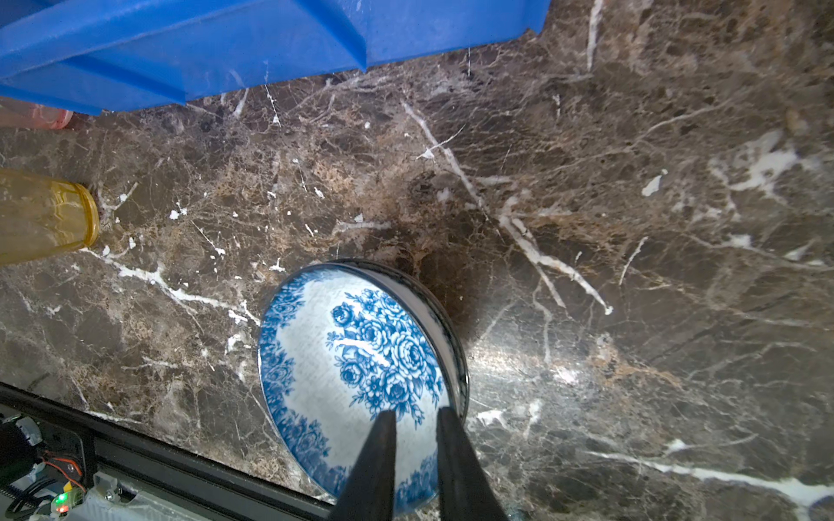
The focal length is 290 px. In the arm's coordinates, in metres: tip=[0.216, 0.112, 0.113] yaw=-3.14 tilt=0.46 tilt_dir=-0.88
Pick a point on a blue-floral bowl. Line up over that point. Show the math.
Blue-floral bowl: pixel (360, 351)
Going straight down, the gripper lands at: (461, 320)
Offset right in the image ≈ -0.054 m
Offset up in the image ≈ -0.011 m
Image right, in the arm's axes = (cos(yaw), sin(yaw)) = (cos(-3.14), sin(-3.14)) = (-1.000, -0.002)
Image up, in the arm's axes = (-sin(yaw), cos(yaw)) = (0.002, -1.000)
Move = offset right · image right + offset up · image up = -0.054 · (-1.000, -0.002) + (-0.011) · (0.002, -1.000) = (0.054, 0.011) m
Goal = tip + move = (0.216, 0.112) + (0.054, 0.011) = (0.270, 0.123) m
Length of the move = √(0.054² + 0.011²) = 0.055 m
Lined up before moving (within 0.02 m)? 0.055 ≥ 0.02, so no
